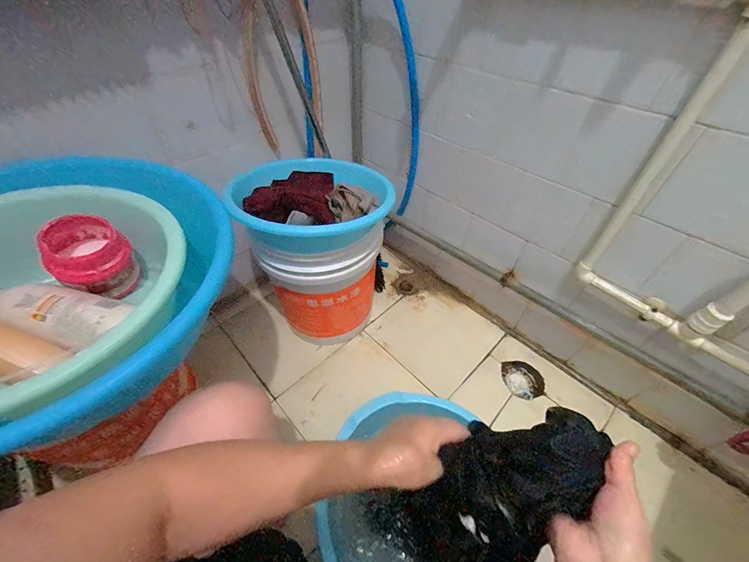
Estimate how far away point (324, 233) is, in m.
0.639
